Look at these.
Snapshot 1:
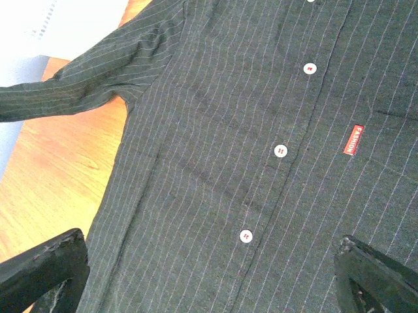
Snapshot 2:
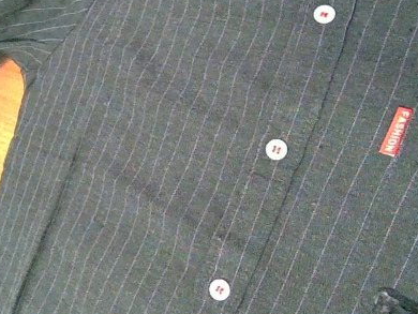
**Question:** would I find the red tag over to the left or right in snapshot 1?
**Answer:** right

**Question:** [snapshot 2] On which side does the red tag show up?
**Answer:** right

